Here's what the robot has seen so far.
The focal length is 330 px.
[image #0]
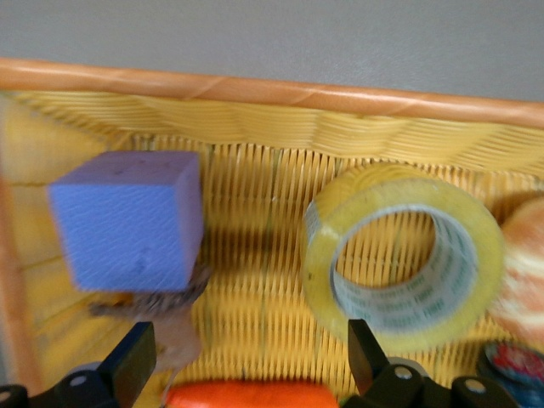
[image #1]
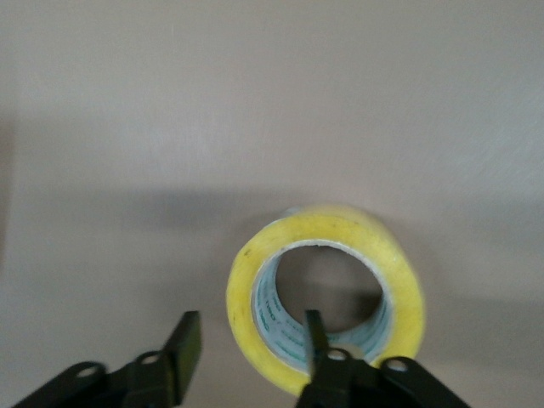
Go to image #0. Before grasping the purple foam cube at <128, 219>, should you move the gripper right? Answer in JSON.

{"value": false}

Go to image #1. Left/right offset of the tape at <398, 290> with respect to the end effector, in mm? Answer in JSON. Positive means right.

{"right_mm": 75}

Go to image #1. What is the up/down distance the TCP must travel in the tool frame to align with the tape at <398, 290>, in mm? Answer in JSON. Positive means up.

{"up_mm": 15}

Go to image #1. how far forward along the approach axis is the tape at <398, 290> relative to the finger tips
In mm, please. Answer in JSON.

{"value_mm": 6}

